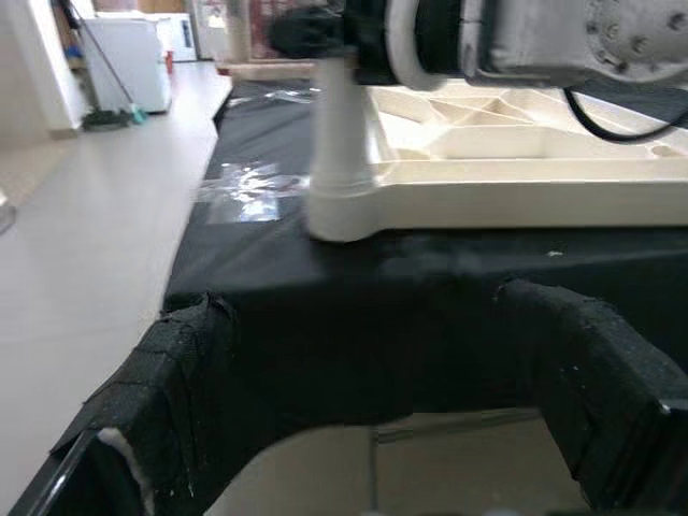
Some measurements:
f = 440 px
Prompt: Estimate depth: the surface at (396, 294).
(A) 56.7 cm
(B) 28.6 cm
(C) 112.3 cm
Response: (B) 28.6 cm

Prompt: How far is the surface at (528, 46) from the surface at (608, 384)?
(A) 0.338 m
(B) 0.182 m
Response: (B) 0.182 m

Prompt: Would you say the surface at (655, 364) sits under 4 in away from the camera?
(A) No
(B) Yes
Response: (B) Yes

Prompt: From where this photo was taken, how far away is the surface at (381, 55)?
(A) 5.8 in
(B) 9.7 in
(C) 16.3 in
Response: (B) 9.7 in

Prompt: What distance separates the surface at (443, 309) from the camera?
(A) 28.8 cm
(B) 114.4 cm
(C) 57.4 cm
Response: (A) 28.8 cm

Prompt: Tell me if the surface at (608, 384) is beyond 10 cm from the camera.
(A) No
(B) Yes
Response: (A) No

